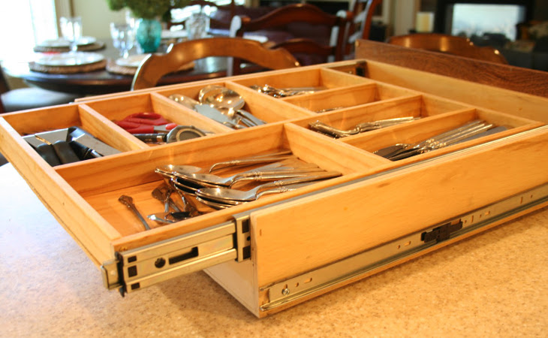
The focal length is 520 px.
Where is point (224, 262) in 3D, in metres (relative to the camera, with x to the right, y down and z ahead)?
(-0.06, 0.11, 0.60)

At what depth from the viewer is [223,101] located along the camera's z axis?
1.15 meters

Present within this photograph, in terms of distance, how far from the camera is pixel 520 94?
1.02 m

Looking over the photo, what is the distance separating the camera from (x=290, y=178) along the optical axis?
0.77 metres

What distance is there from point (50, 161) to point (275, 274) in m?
0.44

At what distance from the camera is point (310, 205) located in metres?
0.59

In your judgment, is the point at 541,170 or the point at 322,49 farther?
the point at 322,49

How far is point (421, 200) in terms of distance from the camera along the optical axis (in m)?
0.69

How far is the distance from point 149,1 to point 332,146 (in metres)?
1.67

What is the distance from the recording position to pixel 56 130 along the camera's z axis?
0.97 meters

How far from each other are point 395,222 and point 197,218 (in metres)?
0.27

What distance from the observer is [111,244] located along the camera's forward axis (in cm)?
51

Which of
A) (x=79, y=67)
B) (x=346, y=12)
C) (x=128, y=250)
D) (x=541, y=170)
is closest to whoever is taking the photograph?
(x=128, y=250)

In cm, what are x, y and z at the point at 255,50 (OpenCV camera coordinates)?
(-6, -36, 159)

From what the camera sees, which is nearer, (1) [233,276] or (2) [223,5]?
(1) [233,276]

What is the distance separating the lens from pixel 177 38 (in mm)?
2803

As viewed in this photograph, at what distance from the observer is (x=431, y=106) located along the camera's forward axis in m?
1.07

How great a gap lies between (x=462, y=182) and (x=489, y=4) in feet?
16.0

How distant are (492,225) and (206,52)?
1002 mm

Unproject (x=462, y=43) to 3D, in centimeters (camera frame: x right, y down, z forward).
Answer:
(60, -40, 167)

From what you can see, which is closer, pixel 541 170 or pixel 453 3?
pixel 541 170

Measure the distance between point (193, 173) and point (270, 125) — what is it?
0.66 ft

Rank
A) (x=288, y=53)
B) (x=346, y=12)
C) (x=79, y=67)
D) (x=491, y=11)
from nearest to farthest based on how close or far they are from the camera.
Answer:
(x=288, y=53) < (x=79, y=67) < (x=346, y=12) < (x=491, y=11)
